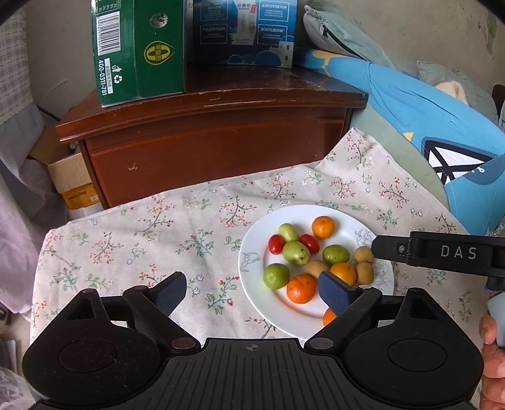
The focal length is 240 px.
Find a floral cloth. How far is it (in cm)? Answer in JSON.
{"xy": [192, 229], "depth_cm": 32.3}
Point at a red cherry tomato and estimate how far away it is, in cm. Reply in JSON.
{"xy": [276, 242], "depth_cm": 29.1}
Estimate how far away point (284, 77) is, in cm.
35.9
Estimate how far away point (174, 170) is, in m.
0.343
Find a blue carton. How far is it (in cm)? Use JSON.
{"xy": [232, 32], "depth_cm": 40.2}
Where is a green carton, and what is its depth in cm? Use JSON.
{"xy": [137, 36], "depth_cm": 18.3}
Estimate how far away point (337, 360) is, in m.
0.052
